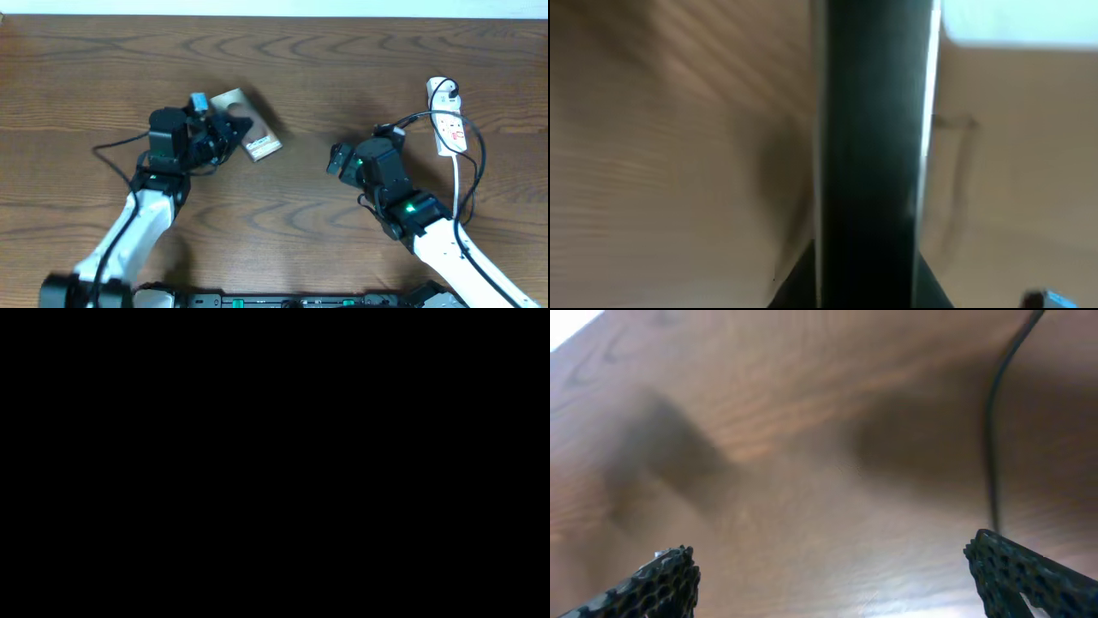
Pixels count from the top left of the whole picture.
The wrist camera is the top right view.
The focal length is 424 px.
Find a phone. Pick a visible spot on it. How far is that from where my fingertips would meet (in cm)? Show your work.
Where the fingertips would meet: pixel (856, 249), depth ≈ 9.5 cm
Phone: pixel (877, 59), depth ≈ 4.7 cm
Forward = object depth − fingertip depth = 4.7 − 9.5 = -4.8 cm
Right of the fingertips ≈ 0.3 cm
Down from the fingertips ≈ -3.8 cm
Straight-line distance = √(forward² + right² + down²) = √((-4.8)² + 0.3² + (-3.8)²) = 6.1 cm
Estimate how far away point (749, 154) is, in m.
0.339
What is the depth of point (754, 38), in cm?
33.0
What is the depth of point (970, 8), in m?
0.870
